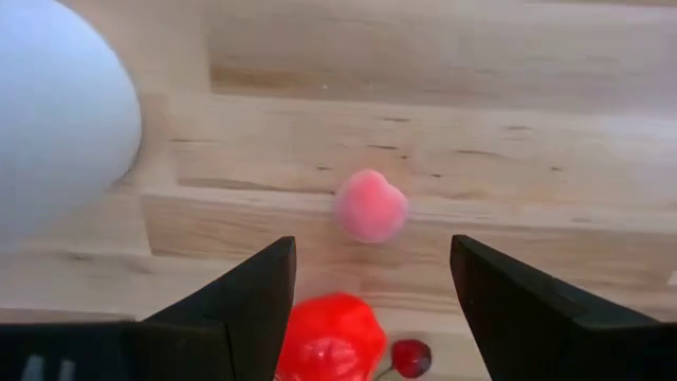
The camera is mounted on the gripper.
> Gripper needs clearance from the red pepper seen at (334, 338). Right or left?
right
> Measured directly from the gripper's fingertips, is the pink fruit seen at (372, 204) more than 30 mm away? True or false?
True
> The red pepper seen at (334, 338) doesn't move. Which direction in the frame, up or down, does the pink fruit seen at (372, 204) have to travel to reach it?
down
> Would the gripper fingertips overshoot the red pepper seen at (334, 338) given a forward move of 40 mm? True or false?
True
